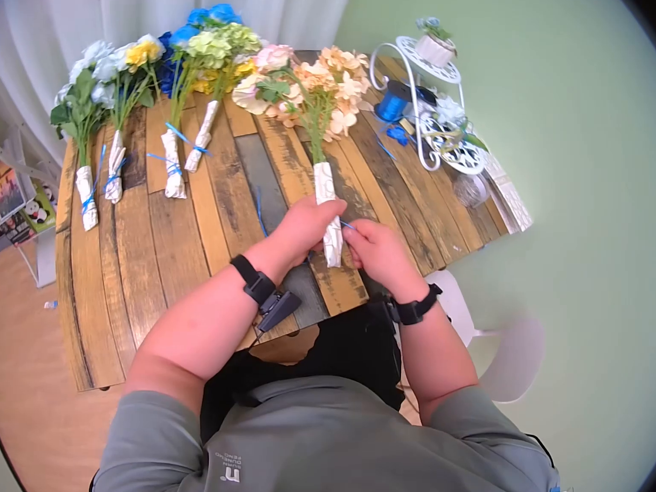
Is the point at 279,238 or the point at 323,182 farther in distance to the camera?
the point at 323,182

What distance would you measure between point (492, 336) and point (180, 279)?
94.8 cm

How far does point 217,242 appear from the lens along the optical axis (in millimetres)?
421

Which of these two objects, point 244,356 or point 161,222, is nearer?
point 161,222

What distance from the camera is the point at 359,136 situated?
0.599 meters

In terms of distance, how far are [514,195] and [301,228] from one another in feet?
2.233

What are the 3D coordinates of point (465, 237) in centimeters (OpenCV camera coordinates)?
(33.8, -2.2, 58.3)

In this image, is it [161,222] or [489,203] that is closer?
[161,222]

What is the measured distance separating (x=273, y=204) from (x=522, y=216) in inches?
27.21

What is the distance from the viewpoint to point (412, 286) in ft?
1.176

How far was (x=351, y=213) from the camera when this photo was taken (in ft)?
1.694

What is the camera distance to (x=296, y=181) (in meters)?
0.508

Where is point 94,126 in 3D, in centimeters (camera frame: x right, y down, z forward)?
(-57.1, -31.2, 40.8)

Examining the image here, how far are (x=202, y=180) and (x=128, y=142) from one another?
0.233m

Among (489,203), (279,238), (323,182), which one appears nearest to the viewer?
(279,238)

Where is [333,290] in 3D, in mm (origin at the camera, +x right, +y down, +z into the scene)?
(10, 77, 451)

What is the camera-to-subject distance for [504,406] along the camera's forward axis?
444 millimetres

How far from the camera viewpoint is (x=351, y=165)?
0.560 m

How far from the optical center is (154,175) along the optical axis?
42.9cm

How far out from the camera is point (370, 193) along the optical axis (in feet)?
1.792

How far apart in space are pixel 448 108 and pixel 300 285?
1.931ft

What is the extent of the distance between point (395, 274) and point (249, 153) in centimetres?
37.2

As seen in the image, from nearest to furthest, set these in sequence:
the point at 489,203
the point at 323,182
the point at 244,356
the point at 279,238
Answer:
the point at 279,238
the point at 323,182
the point at 244,356
the point at 489,203
